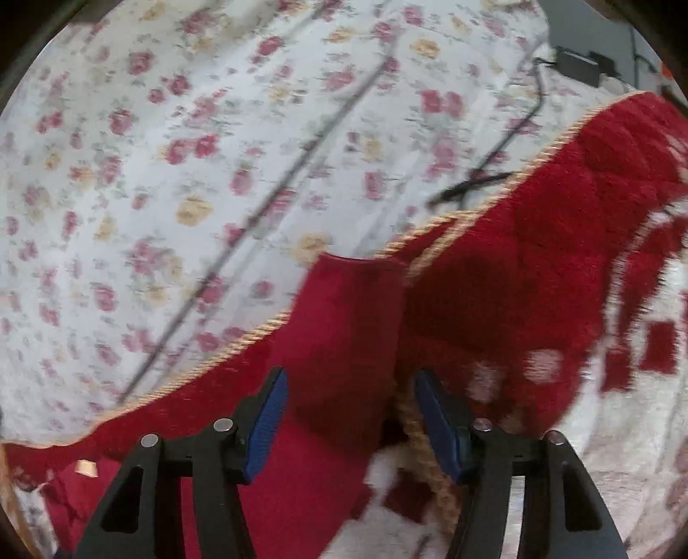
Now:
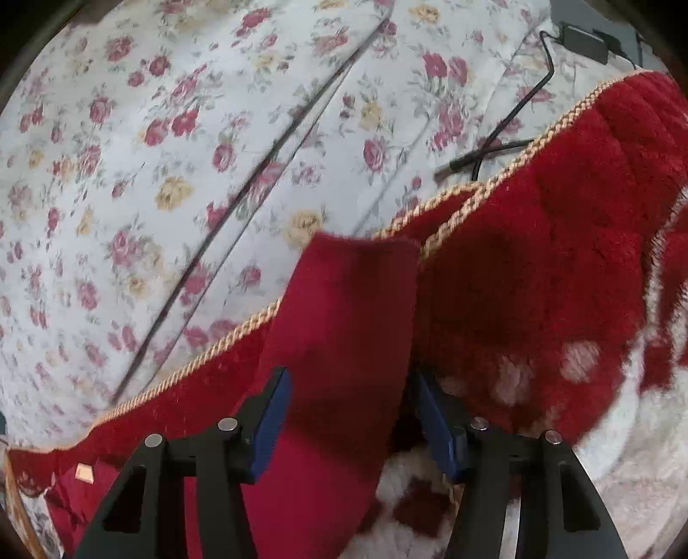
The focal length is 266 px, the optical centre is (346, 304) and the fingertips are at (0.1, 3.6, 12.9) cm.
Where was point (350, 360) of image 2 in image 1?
[346, 363]
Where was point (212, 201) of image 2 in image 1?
[230, 220]
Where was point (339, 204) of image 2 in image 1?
[341, 229]
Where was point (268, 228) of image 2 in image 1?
[279, 248]
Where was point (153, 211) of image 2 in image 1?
[173, 226]
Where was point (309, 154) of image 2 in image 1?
[317, 184]
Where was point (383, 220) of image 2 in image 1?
[379, 244]
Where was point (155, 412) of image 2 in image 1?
[162, 411]
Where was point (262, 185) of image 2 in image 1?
[274, 209]
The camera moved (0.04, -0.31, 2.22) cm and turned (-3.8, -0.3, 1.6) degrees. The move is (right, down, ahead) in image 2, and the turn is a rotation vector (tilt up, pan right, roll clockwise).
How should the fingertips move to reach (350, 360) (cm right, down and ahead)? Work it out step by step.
Same point in image 1: (346, 363)
Lens distortion: small
Without the rotation = (346, 363) rotated by (3.8, 0.3, -1.6) degrees = (349, 345)
Shift in y = 345 - 360 = -15 px
Pixels from centre = 345 - 304 = 41 px
Depth = (focal length * move down - pixels from centre * move ahead) / shift = (266 * (-0.31) - 41 * 2.22) / (-15) = (-82.46 - 91.02) / (-15) = -173.48 / (-15) = 11.6 cm
Right of the camera = (x - centre x) * depth / focal length = (350 - 346) * 11.6 / 266 = 0.2 cm
Down from the camera = (y - centre y) * depth / focal length = (360 - 304) * 11.6 / 266 = 2.4 cm
From the fingertips = (right, down, depth) - fingertips = (0.2, 2.4, 11.6) - (0.1, 3.6, 12.9) = (0.1, -1.2, -1.3) cm
Between the fingers? maybe
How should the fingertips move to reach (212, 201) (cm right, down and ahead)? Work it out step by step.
Same point in image 1: (230, 220)
Lens distortion: too large to triangulate
Depth ≈ 13.9 cm
Right of the camera ≈ -8.2 cm
Down from the camera ≈ -6.4 cm
From the fingertips = (right, down, depth) - fingertips = (-8.2, -6.4, 13.9) - (0.1, 3.6, 12.9) = (-8.3, -10.0, 1.0) cm
Between the fingers? no
